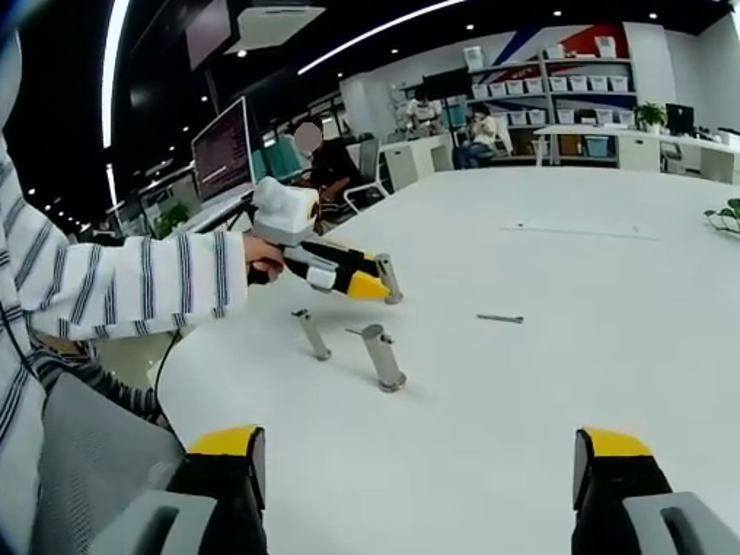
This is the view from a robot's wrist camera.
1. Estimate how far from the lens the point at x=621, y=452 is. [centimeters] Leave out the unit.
7.9
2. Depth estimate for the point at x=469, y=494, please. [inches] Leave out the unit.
6.3
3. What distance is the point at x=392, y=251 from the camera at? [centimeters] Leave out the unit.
56.1
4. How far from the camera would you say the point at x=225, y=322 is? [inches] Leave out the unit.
20.1
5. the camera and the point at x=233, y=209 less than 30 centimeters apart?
No
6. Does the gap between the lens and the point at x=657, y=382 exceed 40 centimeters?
No
